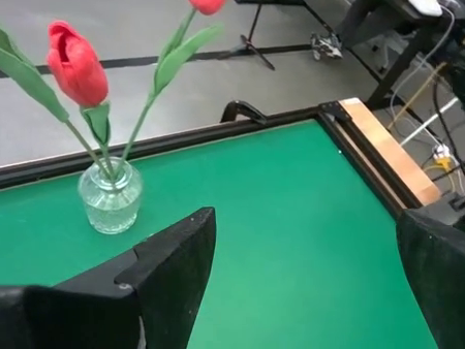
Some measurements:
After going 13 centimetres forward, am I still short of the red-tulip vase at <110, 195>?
yes
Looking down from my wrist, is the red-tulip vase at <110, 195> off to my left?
yes
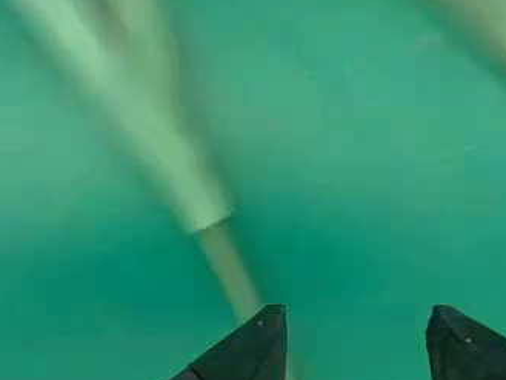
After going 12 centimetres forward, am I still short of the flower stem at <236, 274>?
no
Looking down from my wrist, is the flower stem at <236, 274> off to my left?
yes
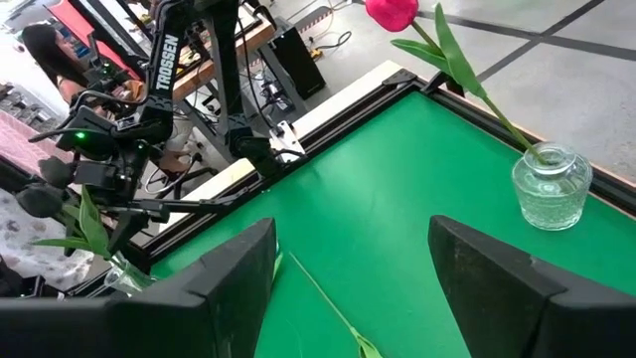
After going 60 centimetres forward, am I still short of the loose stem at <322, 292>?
no
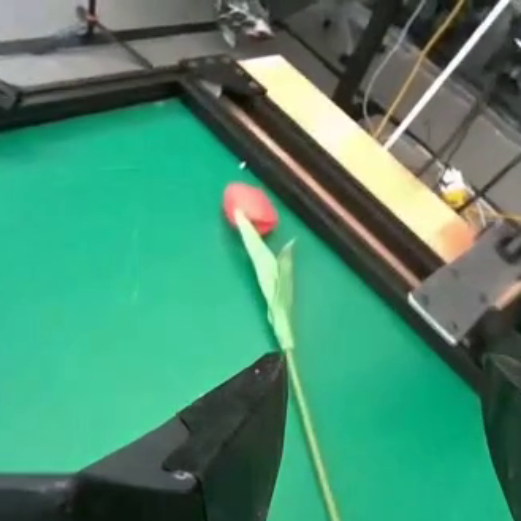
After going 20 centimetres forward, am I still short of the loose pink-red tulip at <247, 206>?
yes
